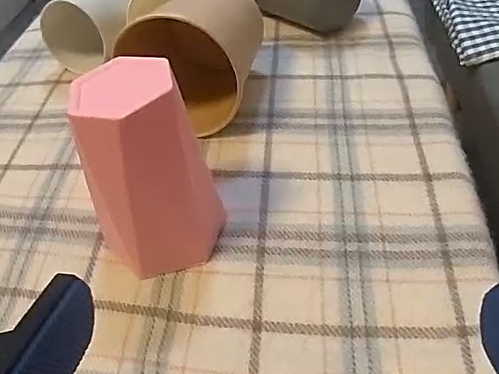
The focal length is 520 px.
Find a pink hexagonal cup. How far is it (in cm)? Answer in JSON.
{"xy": [147, 175], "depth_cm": 21.7}
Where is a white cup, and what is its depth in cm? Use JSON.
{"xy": [82, 23], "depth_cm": 40.8}
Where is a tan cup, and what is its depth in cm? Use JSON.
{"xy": [207, 31], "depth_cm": 28.7}
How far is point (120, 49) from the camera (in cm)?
31.2
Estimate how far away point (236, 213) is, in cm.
28.1
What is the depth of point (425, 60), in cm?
38.8
